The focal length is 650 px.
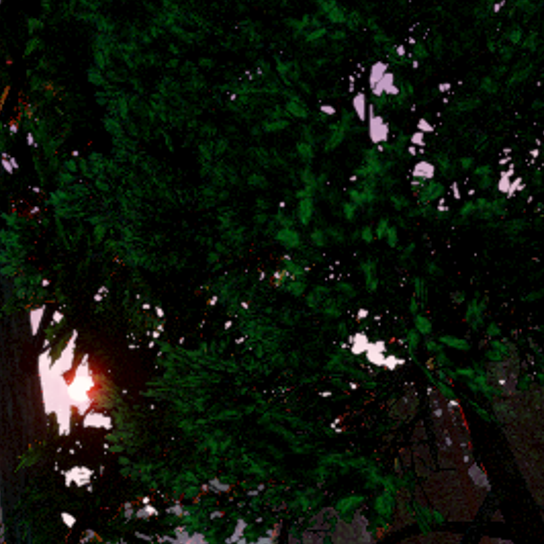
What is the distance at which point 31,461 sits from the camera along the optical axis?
27.8ft

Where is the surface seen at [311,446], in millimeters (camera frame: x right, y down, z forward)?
(277, 1270, 4528)

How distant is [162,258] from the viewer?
26.3 ft

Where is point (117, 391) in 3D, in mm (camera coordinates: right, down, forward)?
(-1795, 1417, 7330)

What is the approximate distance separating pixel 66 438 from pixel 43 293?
11.8 feet

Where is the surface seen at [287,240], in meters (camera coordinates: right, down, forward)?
(0.09, -0.16, 4.45)

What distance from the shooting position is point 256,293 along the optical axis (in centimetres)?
774

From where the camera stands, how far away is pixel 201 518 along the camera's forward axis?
583 centimetres

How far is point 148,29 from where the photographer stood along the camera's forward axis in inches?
340

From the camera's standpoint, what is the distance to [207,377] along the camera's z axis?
4.21m

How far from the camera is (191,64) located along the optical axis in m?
8.10

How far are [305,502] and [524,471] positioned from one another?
6984cm

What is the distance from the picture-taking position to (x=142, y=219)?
7.77 m

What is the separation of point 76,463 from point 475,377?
30.7 feet

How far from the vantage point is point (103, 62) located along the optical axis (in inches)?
334
